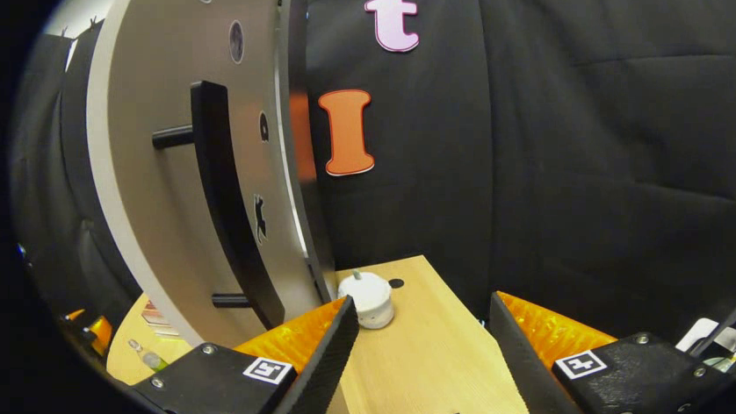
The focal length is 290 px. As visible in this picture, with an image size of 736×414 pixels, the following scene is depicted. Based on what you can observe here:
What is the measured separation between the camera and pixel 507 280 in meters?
0.423

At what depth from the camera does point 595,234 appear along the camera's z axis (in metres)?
0.247

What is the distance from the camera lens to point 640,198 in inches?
7.11

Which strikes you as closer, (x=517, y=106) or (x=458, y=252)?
(x=517, y=106)

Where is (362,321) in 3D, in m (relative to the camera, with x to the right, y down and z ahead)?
(-0.010, 0.134, 0.267)

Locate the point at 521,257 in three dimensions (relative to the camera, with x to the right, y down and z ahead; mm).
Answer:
(232, 96, 381)

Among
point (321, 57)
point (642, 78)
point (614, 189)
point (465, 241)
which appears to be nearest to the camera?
point (642, 78)

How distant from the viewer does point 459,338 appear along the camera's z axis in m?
0.229

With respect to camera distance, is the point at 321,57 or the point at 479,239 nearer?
the point at 321,57

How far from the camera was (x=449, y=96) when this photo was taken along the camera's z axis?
358 millimetres

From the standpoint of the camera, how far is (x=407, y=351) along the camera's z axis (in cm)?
23.0

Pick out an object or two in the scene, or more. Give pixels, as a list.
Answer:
- long black bar handle (229,201)
- door (147,153)

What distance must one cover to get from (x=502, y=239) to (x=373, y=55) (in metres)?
0.376

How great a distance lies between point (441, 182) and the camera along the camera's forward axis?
1.316 ft

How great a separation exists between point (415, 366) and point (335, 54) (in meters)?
0.413

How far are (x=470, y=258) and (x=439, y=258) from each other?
58 mm

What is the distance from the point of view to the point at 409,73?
342 mm

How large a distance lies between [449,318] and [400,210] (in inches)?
7.81
